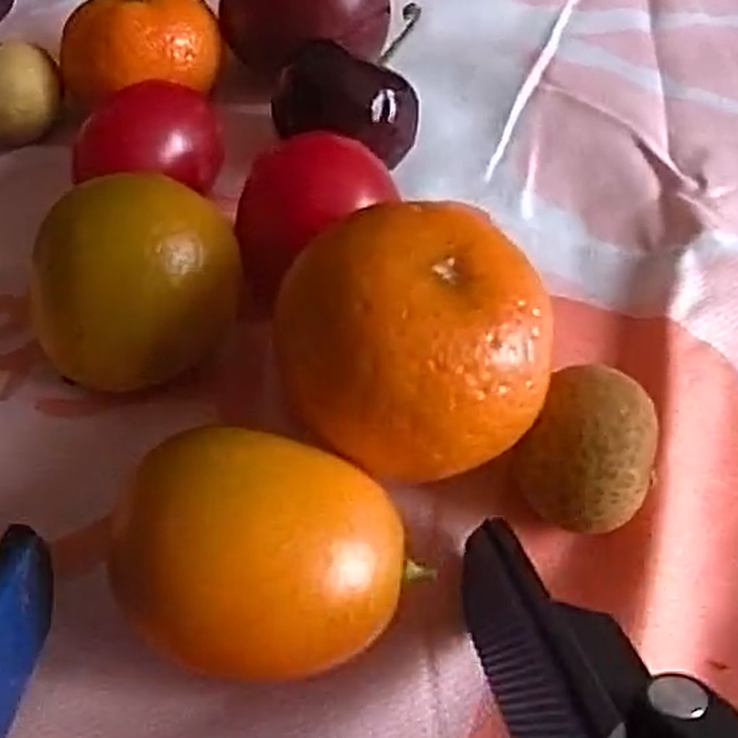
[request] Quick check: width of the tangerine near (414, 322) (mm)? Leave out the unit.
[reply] 38
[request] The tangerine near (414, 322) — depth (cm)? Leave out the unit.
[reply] 10.4
